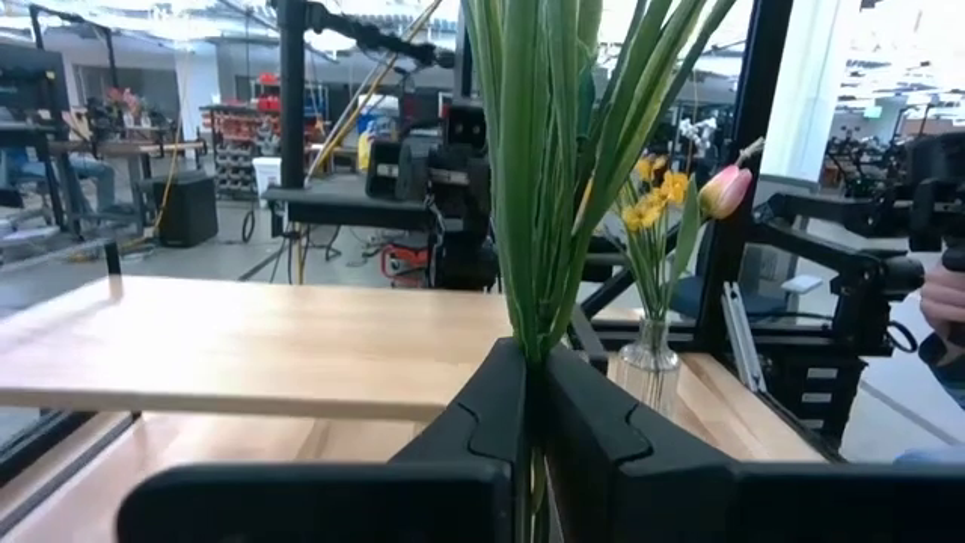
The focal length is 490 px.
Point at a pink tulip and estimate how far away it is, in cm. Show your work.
Location: (726, 189)
Edge pixels: (704, 213), (747, 170)
Size in pixels = sqrt((747 - 704)^2 + (213 - 170)^2) = 61 px
Real size ≈ 5.0 cm
Distance = focal length * real size / size in pixels = 490 * 5.0 / 61 = 40.2 cm
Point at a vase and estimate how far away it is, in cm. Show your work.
Location: (649, 364)
Edge pixels: (619, 358), (678, 370)
Size in pixels = sqrt((678 - 619)^2 + (370 - 358)^2) = 60 px
Real size ≈ 5.8 cm
Distance = focal length * real size / size in pixels = 490 * 5.8 / 60 = 47.4 cm
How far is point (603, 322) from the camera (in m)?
0.720
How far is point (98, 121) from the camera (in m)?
3.601
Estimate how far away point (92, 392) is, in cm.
26.0
